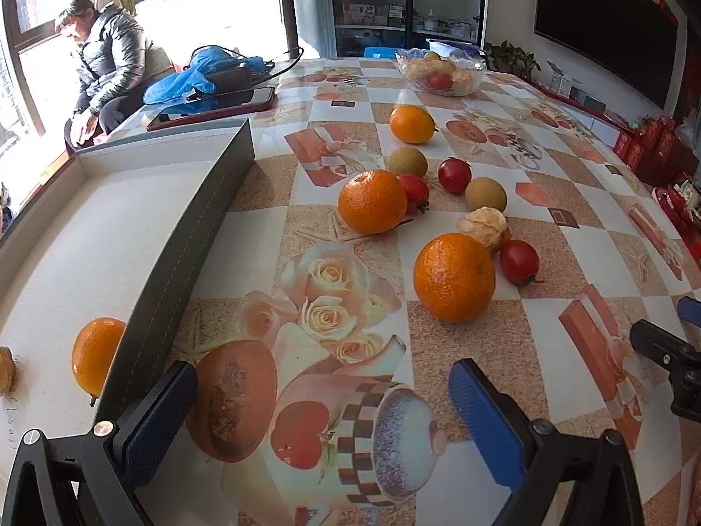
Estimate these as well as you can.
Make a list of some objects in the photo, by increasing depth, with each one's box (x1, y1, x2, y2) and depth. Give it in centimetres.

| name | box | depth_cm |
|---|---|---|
| orange fruit | [71, 317, 125, 398] | 8.8 |
| orange fruit | [413, 232, 495, 323] | 10.7 |
| red cherry tomato | [500, 240, 540, 286] | 12.5 |
| dried physalis fruit | [457, 207, 510, 253] | 13.2 |
| orange fruit | [338, 170, 408, 235] | 14.0 |
| brown round fruit | [465, 177, 507, 212] | 15.4 |
| red cherry tomato | [397, 173, 429, 215] | 15.8 |
| red cherry tomato | [437, 157, 472, 194] | 17.0 |
| brown round fruit | [387, 146, 428, 178] | 17.6 |
| orange fruit | [390, 105, 437, 144] | 20.8 |
| clear plastic bowl | [395, 49, 486, 97] | 28.5 |
| red cherry tomato | [423, 72, 453, 90] | 29.8 |
| smartphone | [147, 86, 275, 131] | 30.1 |
| blue plastic bag | [143, 45, 270, 104] | 31.9 |
| green potted plant | [484, 41, 541, 81] | 131.4 |

